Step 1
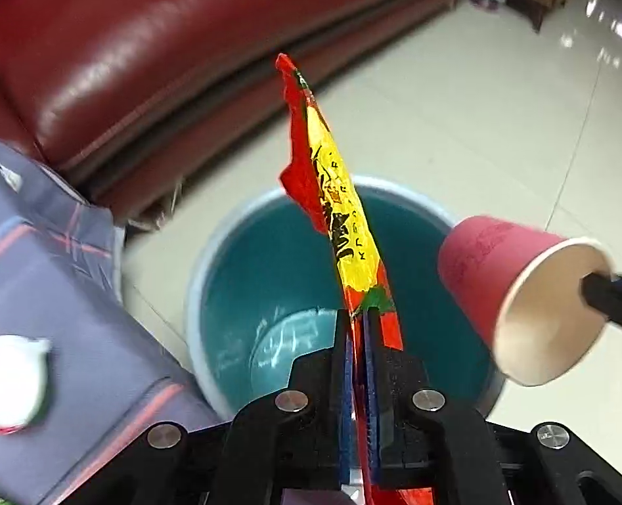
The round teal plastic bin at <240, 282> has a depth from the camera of 33.9 cm.
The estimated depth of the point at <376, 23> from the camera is 85.2 cm.
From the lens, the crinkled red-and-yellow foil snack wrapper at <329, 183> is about 13.1 cm away.
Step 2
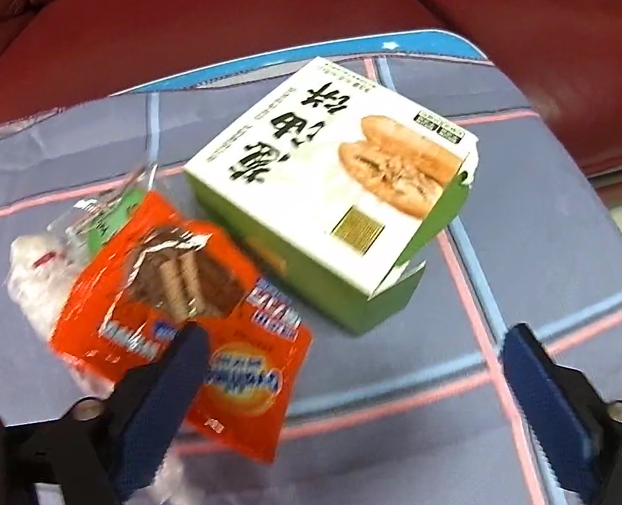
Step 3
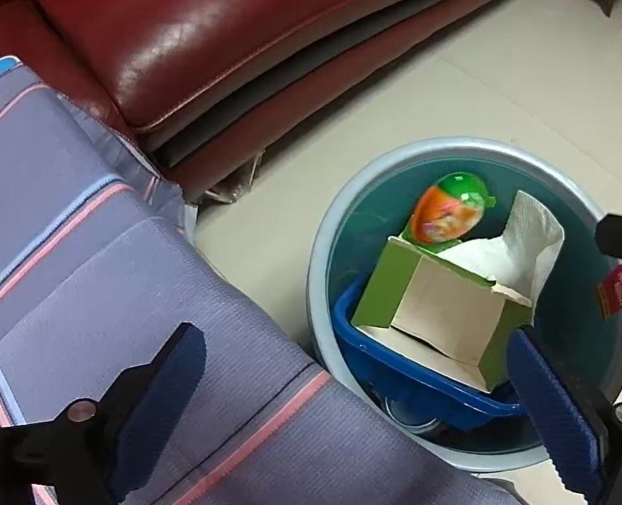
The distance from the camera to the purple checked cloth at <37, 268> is 18.7 cm.
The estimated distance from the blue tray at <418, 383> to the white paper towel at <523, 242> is 15.5 cm.
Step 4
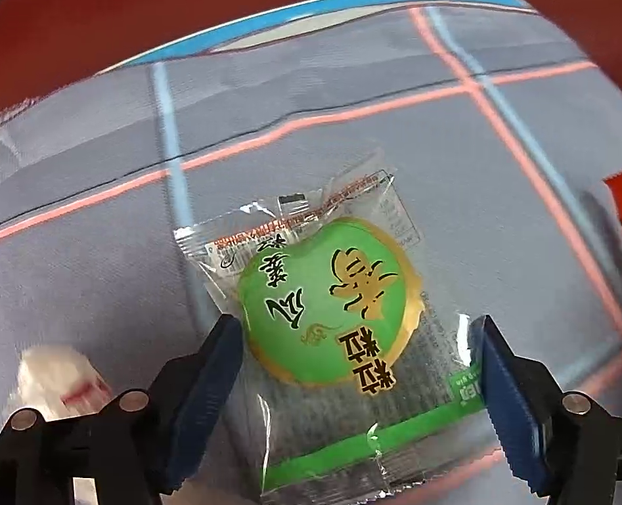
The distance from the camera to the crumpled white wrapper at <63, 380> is 10.5 cm.
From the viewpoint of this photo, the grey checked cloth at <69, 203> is 17.2 cm away.
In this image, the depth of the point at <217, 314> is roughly 15.0 cm.
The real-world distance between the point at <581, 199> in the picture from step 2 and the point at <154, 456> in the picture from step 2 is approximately 27.2 cm.
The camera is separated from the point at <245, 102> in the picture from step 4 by 19.2 cm.
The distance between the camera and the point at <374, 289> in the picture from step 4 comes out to 10.6 cm.
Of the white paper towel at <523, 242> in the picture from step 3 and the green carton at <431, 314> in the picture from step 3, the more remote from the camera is the white paper towel.
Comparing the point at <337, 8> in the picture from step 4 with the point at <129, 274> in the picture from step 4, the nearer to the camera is the point at <129, 274> in the picture from step 4.
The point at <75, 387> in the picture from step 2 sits 17.9 cm from the camera.
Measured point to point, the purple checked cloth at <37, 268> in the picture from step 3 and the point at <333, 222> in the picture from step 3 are 18.0 cm apart.
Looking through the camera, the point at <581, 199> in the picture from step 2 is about 22.5 cm away.
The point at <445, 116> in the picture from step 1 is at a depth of 99.9 cm.
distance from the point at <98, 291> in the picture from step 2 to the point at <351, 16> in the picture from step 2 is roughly 43.4 cm
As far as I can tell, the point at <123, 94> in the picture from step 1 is 44.0 cm from the camera.
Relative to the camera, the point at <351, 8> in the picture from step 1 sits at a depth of 69.6 cm.
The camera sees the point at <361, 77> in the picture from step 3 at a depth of 72.3 cm.
